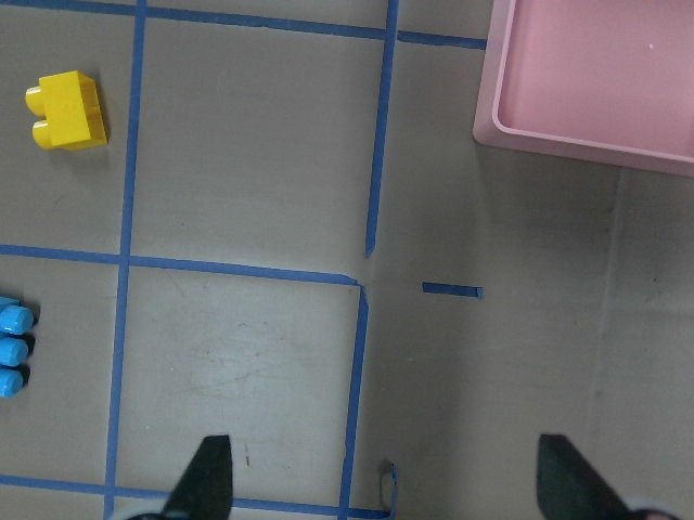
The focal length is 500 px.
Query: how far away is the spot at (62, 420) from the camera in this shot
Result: 19.9 inches
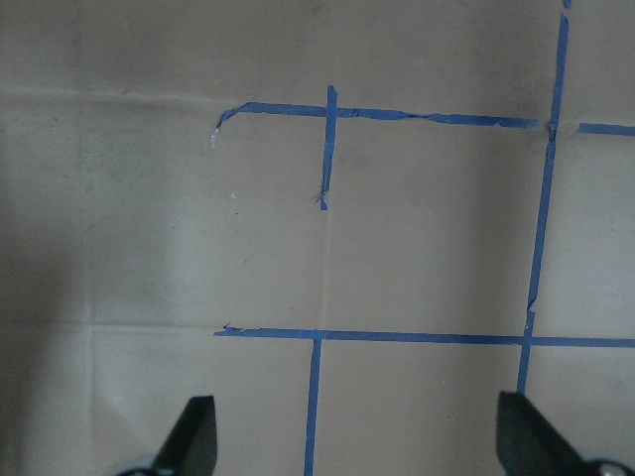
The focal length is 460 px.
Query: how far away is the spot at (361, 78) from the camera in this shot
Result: 18.5 inches
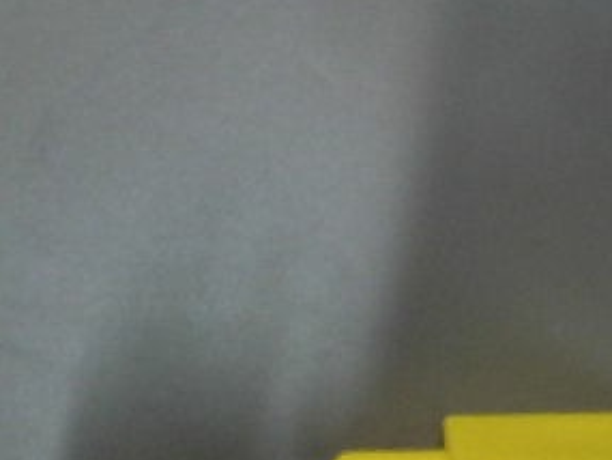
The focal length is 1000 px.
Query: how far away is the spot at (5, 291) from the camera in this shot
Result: 6.3 inches
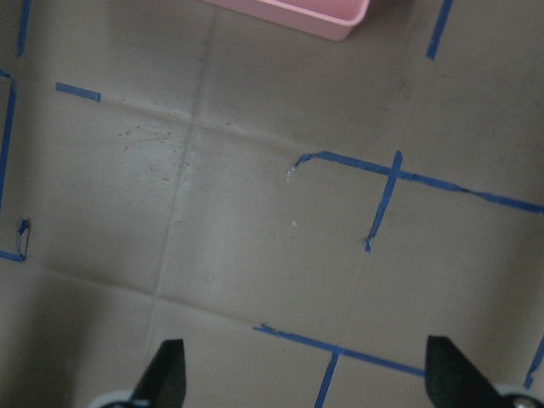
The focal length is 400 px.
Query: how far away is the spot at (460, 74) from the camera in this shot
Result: 17.6 inches
